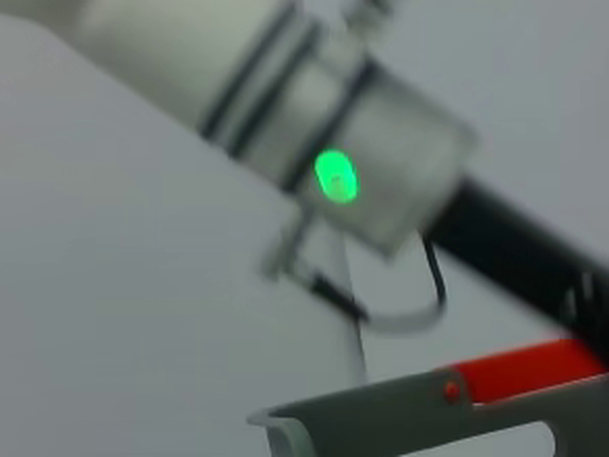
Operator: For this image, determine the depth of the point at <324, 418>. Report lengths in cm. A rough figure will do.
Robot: 59
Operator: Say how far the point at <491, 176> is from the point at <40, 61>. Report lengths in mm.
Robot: 319
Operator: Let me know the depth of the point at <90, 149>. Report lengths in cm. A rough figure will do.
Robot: 88
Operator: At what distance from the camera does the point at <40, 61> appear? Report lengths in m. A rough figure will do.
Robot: 0.87
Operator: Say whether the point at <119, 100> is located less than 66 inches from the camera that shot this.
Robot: Yes
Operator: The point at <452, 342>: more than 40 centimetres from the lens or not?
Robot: Yes
